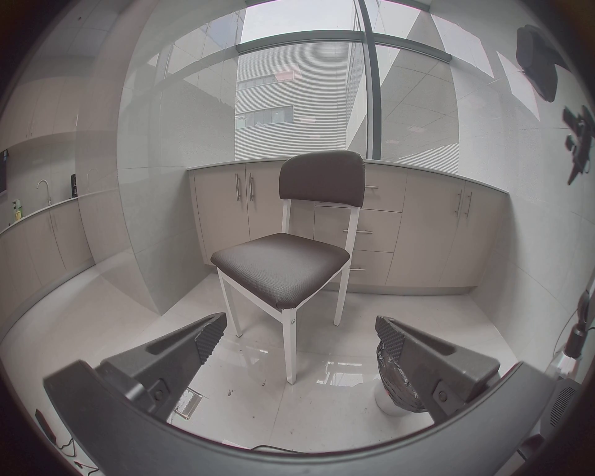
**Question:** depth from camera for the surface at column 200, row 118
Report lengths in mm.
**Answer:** 836 mm

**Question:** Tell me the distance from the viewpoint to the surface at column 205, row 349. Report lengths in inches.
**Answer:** 2.7 in

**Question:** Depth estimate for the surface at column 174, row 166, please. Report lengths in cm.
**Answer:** 73.9 cm

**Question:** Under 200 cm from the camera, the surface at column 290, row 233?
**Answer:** yes

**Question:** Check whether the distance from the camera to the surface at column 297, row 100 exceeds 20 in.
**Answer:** yes

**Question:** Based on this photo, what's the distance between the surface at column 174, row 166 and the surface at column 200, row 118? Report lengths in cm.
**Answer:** 42.0 cm

